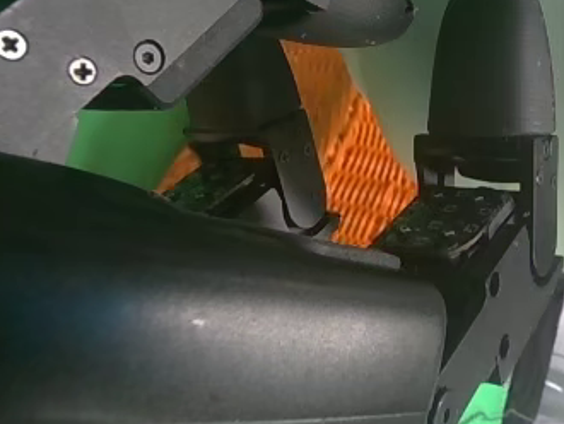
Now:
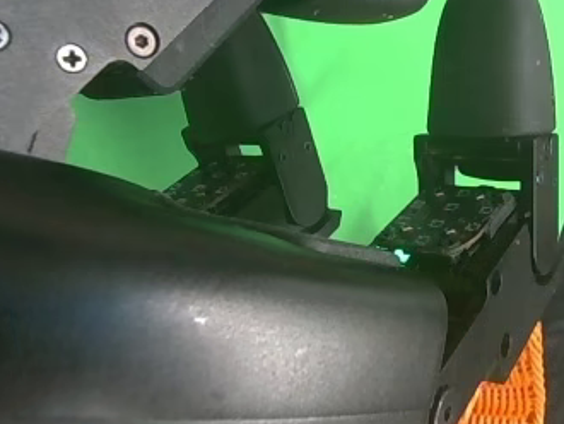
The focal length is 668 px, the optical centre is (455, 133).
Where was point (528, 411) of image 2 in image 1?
hidden
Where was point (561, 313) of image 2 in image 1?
hidden
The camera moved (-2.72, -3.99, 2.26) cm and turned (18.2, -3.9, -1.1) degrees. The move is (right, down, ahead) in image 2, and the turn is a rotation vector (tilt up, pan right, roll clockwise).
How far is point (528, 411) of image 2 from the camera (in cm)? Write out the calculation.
Same point in image 1: hidden, so can't triangulate
Estimated depth ≈ 44.4 cm
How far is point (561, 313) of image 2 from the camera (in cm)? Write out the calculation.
Same point in image 1: hidden, so can't triangulate
Estimated depth ≈ 102.7 cm
